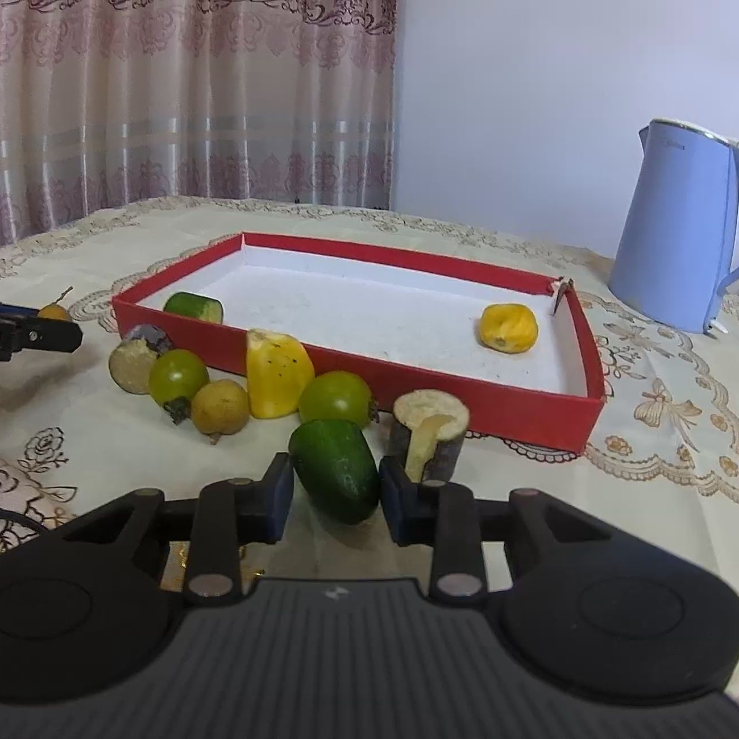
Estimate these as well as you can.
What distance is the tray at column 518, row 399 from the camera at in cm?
19.1

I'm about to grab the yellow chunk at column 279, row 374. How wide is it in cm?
3.5

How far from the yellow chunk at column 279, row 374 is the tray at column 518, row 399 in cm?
11.6

